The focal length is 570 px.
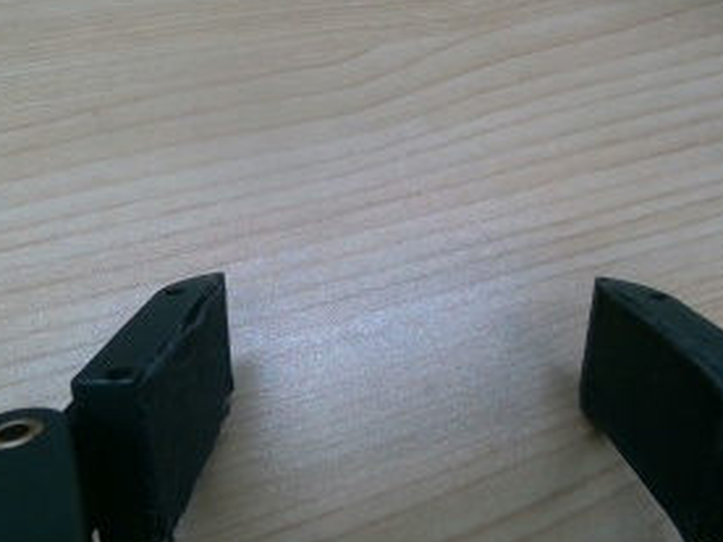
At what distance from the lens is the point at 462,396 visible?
0.109 m

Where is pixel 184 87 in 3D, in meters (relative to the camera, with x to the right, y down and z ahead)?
(-0.046, -0.048, 0.147)

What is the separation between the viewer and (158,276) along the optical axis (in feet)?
0.392

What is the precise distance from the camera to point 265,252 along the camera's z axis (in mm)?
123

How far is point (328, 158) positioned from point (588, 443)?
3.29 inches

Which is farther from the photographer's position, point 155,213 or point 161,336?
point 155,213

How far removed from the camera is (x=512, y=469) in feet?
0.334

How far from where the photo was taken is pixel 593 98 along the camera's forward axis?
0.490ft

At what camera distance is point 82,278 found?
0.119m

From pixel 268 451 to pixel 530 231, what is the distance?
7.3 centimetres

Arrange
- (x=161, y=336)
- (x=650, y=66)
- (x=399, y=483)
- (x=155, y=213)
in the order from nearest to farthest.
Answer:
(x=161, y=336) < (x=399, y=483) < (x=155, y=213) < (x=650, y=66)

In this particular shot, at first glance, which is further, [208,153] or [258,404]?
[208,153]

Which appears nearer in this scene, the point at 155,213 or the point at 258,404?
the point at 258,404

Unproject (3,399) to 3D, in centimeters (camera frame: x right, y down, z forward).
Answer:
(-6.8, 2.4, 10.5)

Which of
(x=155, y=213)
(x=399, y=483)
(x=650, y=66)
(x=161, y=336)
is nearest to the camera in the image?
(x=161, y=336)

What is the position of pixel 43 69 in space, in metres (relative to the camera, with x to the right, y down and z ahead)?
(-0.085, -0.054, 0.149)

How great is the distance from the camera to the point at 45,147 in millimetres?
136

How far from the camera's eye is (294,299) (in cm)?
11.8

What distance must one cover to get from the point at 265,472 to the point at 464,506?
0.036 metres

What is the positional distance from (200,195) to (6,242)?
4.3 centimetres

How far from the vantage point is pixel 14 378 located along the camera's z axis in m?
0.107

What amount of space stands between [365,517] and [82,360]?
6.2 centimetres

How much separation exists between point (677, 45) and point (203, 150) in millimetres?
133
